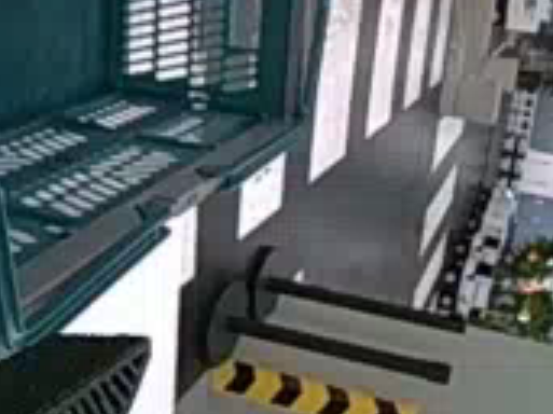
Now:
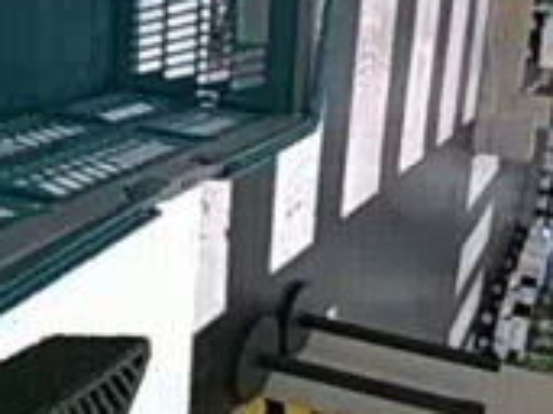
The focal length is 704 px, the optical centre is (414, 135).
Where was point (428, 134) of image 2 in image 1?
[395, 96]
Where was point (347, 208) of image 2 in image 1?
[314, 173]
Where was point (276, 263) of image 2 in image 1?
[244, 229]
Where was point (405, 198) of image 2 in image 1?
[372, 161]
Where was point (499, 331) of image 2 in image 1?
[462, 290]
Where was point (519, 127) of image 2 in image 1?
[484, 90]
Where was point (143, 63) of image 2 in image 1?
[134, 64]
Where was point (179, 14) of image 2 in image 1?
[170, 17]
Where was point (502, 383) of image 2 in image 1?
[467, 343]
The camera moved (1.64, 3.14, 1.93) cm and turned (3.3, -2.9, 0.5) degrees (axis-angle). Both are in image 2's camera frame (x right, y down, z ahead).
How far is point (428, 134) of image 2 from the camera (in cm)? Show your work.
Match in image 1: (395, 96)
Lens distortion: small
Without the rotation = (395, 96) rotated by (-3.3, 2.9, -0.5) degrees = (430, 137)
Parallax in y = 137 − 134 = 3 px, too small to triangulate
Depth ≈ 482.4 cm
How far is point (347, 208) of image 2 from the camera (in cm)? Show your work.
Match in image 1: (314, 173)
Lens distortion: small
Without the rotation = (314, 173) rotated by (-3.3, 2.9, -0.5) degrees = (350, 214)
Parallax in y = 214 − 208 = 6 px, too small to triangulate
Depth ≈ 346.1 cm
